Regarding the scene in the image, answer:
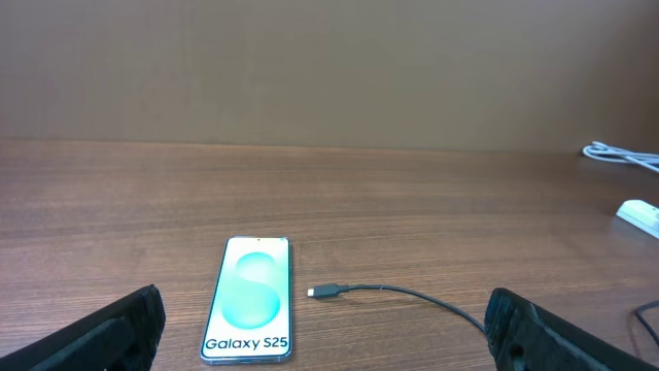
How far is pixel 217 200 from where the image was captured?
17.54 inches

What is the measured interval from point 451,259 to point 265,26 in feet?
1.439

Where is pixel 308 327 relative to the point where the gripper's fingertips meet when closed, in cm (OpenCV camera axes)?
(-1.8, 8.9, 19.6)

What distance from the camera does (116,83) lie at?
0.520 meters

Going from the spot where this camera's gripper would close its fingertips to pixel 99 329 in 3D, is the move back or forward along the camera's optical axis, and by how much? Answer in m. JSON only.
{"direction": "back", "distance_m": 0.027}

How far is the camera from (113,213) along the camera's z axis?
39.5 cm

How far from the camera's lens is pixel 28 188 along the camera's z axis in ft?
1.378

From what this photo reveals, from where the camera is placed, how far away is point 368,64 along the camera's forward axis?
1.930ft

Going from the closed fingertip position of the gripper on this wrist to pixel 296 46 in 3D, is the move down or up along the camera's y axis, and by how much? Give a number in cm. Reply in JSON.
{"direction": "up", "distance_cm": 26.4}

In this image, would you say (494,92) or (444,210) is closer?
(444,210)

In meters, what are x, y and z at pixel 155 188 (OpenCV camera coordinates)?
(-0.238, 0.002, 0.453)

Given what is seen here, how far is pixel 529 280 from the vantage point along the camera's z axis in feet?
1.236

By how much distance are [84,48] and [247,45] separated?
0.773 ft

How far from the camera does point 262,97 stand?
0.578 meters

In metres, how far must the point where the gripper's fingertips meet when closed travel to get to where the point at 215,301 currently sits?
0.234

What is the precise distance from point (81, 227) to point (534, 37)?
2.577 ft

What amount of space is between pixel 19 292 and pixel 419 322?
35.6cm

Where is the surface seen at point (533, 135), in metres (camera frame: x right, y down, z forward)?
(0.451, -0.113, 0.734)

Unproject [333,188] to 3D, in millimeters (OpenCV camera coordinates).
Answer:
(4, 2, 508)

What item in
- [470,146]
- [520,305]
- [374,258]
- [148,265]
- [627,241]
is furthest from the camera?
[470,146]

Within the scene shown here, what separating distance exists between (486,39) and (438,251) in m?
0.435

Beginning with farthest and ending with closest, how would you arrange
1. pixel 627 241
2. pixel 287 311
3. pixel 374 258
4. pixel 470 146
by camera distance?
pixel 470 146
pixel 627 241
pixel 374 258
pixel 287 311

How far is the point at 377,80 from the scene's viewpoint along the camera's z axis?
0.606 meters

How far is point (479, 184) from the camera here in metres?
0.577

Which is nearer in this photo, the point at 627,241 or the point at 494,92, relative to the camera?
the point at 627,241

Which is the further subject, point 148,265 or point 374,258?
point 374,258

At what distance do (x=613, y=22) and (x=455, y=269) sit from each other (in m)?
0.636
